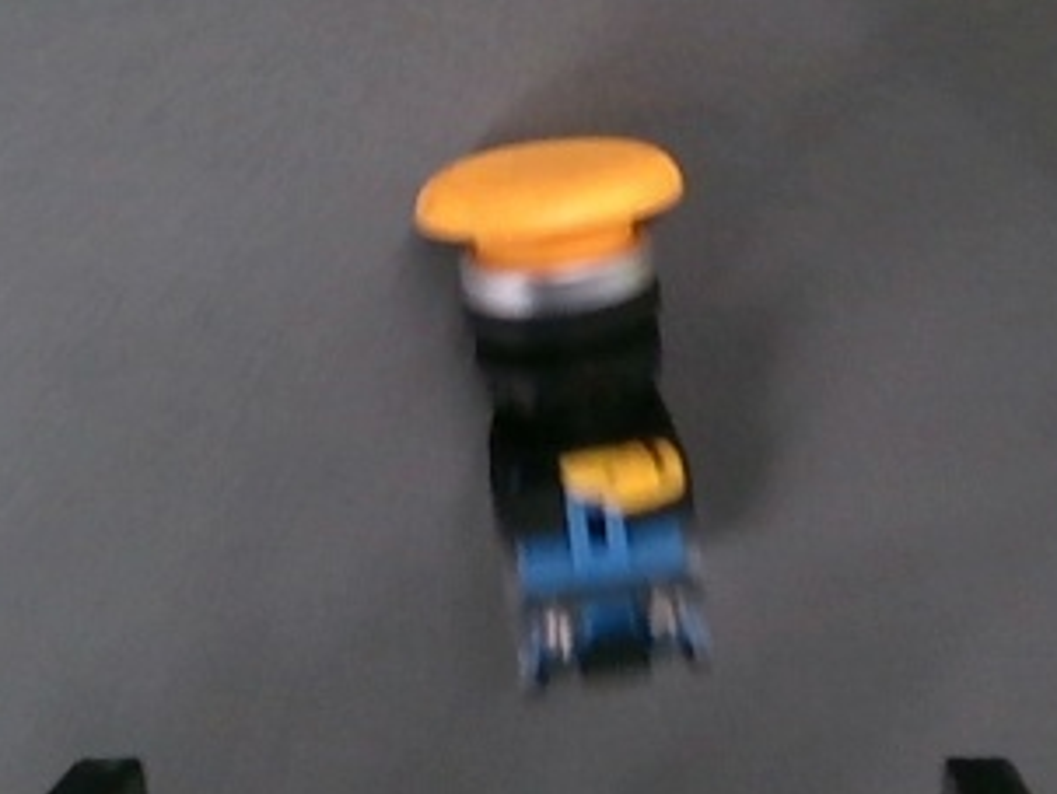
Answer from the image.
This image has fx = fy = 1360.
Q1. The length of the orange-yellow cap is what in millimeters? Answer in JSON.
A1. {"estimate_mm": 39}

Q2. What is the depth value of the orange-yellow cap in millimeters? Answer in JSON.
A2. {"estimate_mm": 191}

